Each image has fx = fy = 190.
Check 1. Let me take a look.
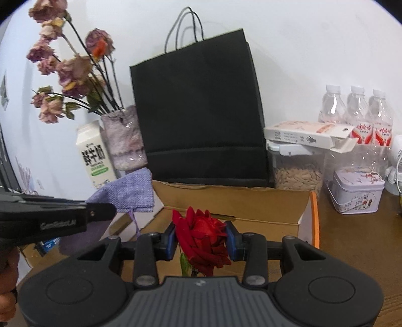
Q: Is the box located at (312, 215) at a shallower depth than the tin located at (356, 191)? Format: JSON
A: {"estimate": true}
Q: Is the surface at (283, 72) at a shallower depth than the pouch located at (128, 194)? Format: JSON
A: {"estimate": false}
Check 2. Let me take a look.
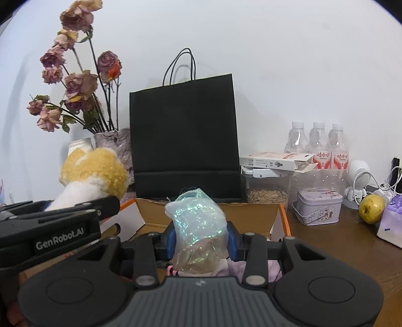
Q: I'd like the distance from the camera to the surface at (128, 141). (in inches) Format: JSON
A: {"estimate_in": 17.1}
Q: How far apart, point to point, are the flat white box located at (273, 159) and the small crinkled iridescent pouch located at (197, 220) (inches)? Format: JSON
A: {"estimate_in": 11.0}
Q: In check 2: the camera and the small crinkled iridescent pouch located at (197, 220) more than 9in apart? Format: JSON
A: {"estimate": false}
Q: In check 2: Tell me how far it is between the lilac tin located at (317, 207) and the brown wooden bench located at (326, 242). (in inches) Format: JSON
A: {"estimate_in": 3.2}
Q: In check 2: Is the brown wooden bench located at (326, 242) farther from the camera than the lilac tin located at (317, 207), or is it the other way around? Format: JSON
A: {"estimate": "lilac tin"}
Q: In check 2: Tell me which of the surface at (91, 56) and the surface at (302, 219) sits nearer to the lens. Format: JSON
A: {"estimate": "surface at (302, 219)"}
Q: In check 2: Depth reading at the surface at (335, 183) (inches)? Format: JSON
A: {"estimate_in": 15.8}
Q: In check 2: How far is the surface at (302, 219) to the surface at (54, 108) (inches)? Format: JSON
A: {"estimate_in": 25.8}
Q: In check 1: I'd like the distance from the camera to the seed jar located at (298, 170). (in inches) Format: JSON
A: {"estimate_in": 12.1}
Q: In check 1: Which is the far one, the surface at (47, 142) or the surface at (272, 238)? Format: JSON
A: {"estimate": "surface at (47, 142)"}
